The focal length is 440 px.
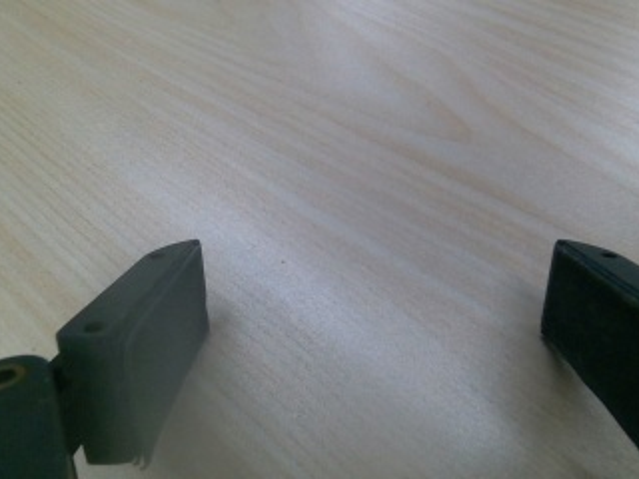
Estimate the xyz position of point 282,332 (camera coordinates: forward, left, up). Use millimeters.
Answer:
(103, 9, -22)

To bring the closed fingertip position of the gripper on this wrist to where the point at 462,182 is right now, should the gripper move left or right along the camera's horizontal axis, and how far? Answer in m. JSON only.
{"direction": "right", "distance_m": 0.027}

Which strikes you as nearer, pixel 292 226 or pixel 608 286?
pixel 608 286

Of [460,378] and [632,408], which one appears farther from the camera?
[460,378]

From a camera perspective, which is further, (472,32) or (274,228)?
(472,32)

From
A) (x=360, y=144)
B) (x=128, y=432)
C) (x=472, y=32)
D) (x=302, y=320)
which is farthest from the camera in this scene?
(x=472, y=32)

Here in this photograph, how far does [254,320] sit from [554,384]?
7.0 cm

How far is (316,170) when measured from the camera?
0.125 meters

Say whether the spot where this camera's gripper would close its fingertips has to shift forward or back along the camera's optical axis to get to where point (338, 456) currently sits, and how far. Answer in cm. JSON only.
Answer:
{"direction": "back", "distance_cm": 2.2}

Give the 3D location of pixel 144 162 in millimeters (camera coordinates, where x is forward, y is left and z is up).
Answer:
(130, 51, 23)

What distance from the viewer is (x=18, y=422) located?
0.165 feet

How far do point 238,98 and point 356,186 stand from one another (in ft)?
0.166

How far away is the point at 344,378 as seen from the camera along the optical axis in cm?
9.8

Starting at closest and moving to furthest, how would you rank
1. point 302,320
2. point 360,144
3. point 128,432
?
1. point 128,432
2. point 302,320
3. point 360,144

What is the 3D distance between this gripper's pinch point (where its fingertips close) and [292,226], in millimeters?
23

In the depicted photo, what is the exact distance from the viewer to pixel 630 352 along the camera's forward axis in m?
0.065

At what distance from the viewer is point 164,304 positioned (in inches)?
2.87

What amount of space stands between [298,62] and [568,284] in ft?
0.359

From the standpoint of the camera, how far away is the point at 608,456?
0.285 ft

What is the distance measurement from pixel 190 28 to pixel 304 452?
0.472 ft

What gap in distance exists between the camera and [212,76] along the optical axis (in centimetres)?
14.5

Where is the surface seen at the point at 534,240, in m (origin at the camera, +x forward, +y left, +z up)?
(0.111, -0.056, 0.000)

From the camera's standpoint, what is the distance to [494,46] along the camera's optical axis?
0.146 metres

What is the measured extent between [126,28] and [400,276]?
13.4cm

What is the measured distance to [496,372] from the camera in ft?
0.315

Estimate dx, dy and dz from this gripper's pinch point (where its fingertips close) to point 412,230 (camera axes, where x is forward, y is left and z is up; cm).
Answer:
(0.2, -1.1, 0.9)

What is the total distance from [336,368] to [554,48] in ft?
0.424
